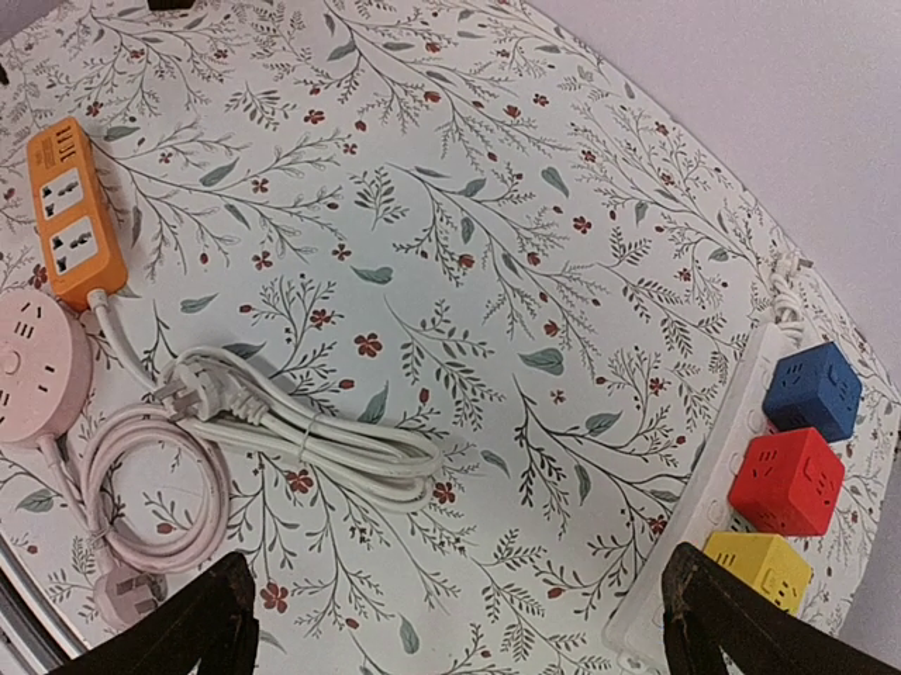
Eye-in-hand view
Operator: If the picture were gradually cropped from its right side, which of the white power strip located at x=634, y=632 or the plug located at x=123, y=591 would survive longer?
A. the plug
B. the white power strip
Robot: A. the plug
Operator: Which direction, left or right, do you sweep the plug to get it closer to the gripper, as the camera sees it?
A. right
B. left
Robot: A. right
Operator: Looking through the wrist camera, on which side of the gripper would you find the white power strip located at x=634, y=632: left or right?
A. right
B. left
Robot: A. right
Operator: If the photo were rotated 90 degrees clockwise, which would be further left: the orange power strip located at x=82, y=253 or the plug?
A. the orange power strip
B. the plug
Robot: B. the plug
